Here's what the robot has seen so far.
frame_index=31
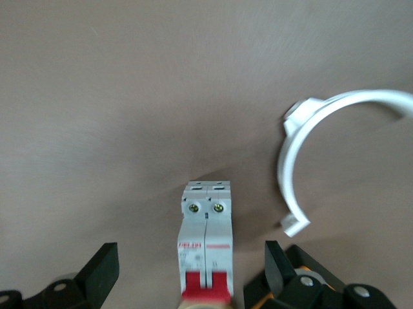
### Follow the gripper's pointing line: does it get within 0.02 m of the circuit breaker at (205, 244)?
Yes

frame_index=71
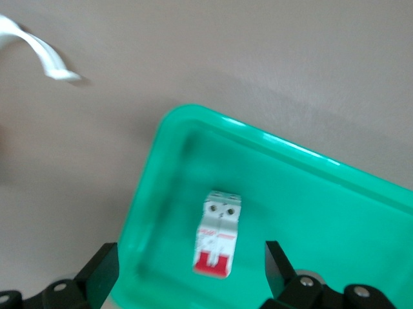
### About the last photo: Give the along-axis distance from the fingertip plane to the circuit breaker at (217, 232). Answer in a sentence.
Along the gripper's pointing direction, the circuit breaker at (217, 232) lies ahead of the fingertips by 0.061 m.

